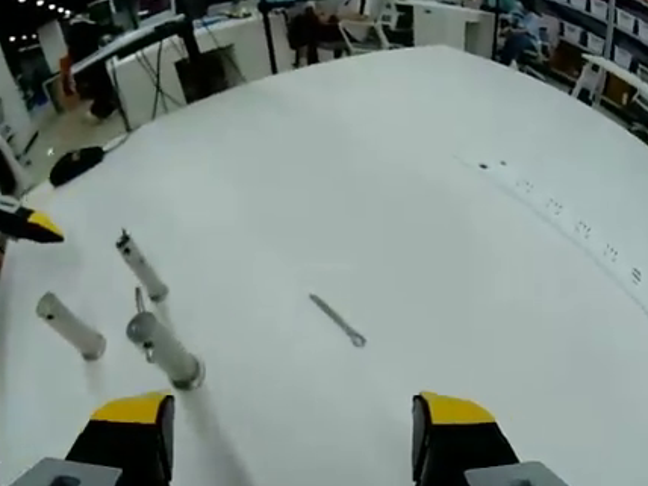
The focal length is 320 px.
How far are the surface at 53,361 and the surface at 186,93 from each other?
196.5 cm

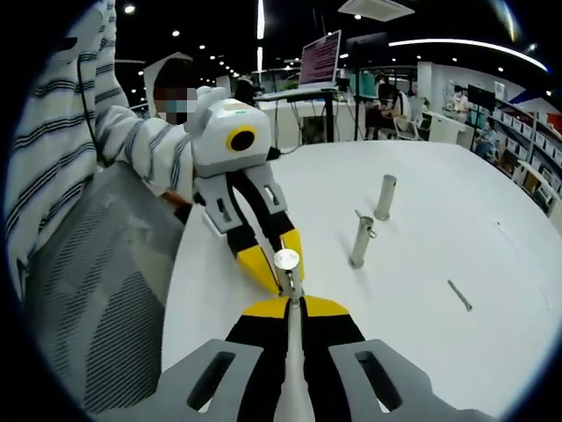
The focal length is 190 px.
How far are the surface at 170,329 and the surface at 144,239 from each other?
13.6 cm

